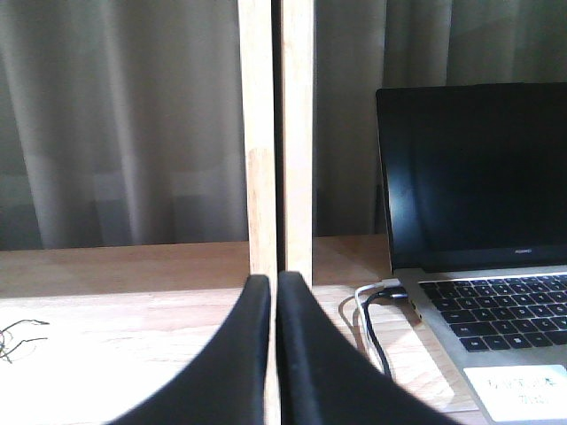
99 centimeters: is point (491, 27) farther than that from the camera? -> no
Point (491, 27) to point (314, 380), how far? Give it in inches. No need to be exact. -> 26 inches
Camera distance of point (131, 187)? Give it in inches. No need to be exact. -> 25 inches
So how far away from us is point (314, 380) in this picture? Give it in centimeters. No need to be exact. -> 7 centimeters
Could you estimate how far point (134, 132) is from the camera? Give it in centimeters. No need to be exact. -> 62 centimeters
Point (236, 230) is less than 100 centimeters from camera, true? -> yes
